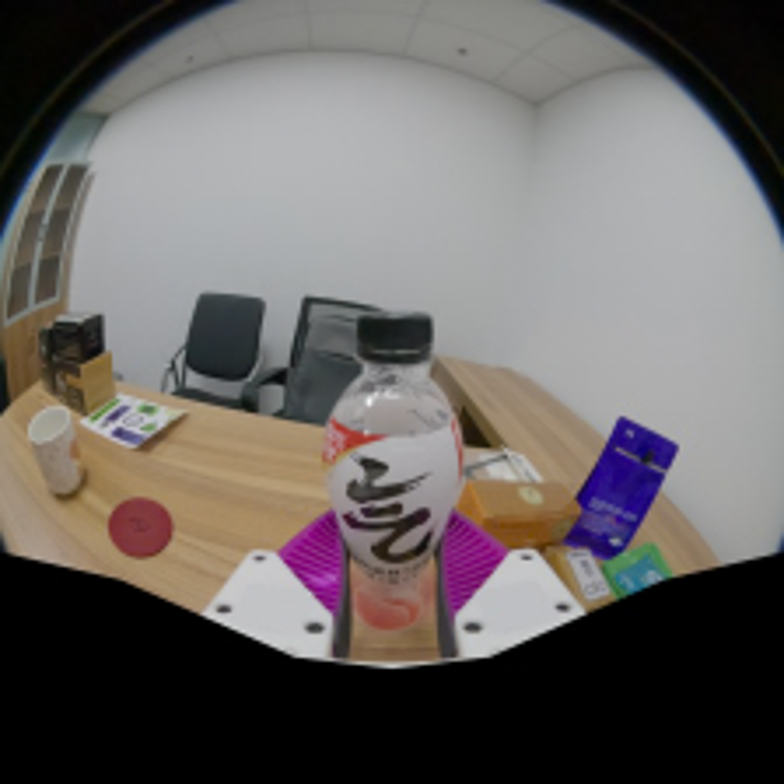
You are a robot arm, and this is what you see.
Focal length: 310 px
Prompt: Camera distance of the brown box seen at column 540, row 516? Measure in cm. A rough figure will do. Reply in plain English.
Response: 29 centimetres from the camera.

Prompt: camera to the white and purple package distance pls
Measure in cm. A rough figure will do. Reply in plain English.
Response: Close to 31 centimetres.

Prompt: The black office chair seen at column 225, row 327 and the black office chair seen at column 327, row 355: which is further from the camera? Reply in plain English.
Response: I'd go with the black office chair seen at column 225, row 327.

